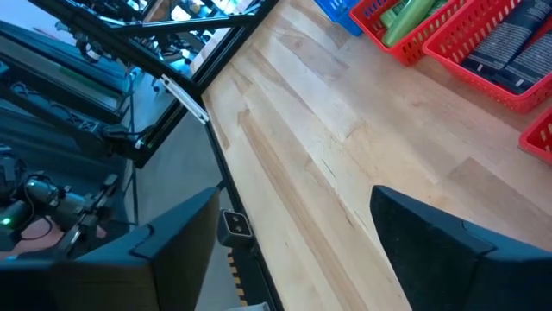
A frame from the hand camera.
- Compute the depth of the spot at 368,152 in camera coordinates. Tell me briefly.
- Looks like 35.7 cm.
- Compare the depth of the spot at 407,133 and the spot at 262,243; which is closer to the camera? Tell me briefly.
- Looks like the spot at 407,133.
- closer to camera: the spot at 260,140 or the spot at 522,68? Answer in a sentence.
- It looks like the spot at 522,68 is nearer.
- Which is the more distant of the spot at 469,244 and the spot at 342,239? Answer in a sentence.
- The spot at 342,239 is the farther one.
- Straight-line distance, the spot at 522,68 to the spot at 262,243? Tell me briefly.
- About 36.5 cm apart.
